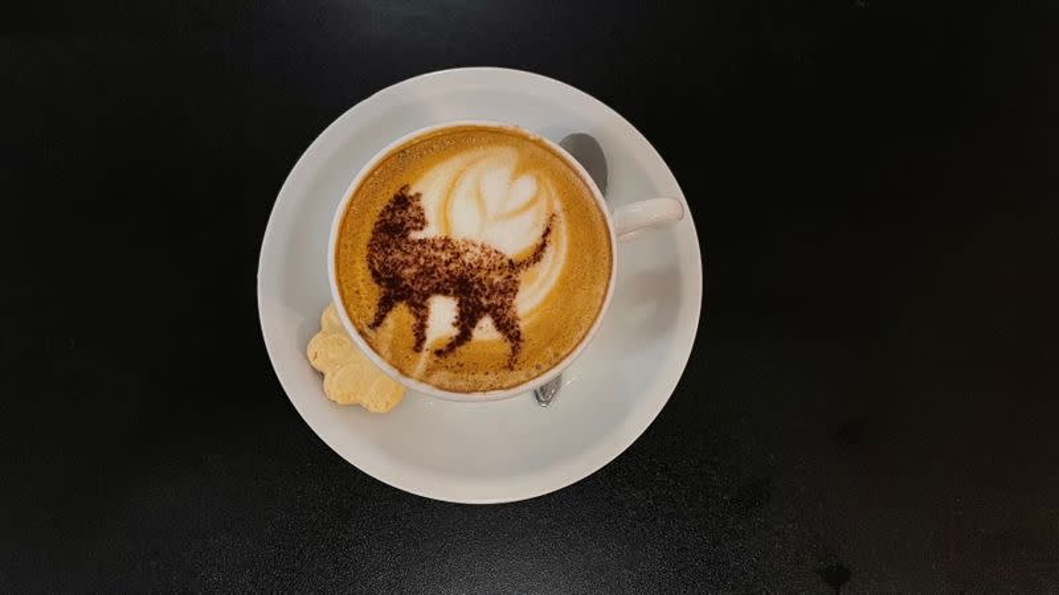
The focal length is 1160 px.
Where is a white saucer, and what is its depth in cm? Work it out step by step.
Pixel: (508, 425)
Endpoints: (314, 143), (632, 440)
Apparent span = √((632 - 314)² + (440 - 143)²) = 435 px
Real span ≈ 15.2 cm
Depth = focal length · real span / apparent span = 1160 · 15.2 / 435 = 40.5 cm
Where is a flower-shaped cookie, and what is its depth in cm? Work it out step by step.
Pixel: (350, 369)
Endpoints: (318, 333), (387, 410)
Apparent span = √((387 - 318)² + (410 - 333)²) = 103 px
Real span ≈ 3.5 cm
Depth = focal length · real span / apparent span = 1160 · 3.5 / 103 = 39.4 cm
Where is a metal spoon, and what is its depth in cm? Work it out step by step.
Pixel: (597, 175)
Endpoints: (547, 405), (589, 135)
Apparent span = √((589 - 547)² + (405 - 135)²) = 273 px
Real span ≈ 9.7 cm
Depth = focal length · real span / apparent span = 1160 · 9.7 / 273 = 41.2 cm
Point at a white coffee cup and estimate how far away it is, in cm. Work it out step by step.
Pixel: (616, 224)
Endpoints: (335, 306), (682, 210)
Apparent span = √((682 - 335)² + (306 - 210)²) = 360 px
Real span ≈ 11.8 cm
Depth = focal length · real span / apparent span = 1160 · 11.8 / 360 = 38.0 cm
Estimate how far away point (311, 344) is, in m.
0.398
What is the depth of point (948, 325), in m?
0.448
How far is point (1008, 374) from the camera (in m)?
0.445
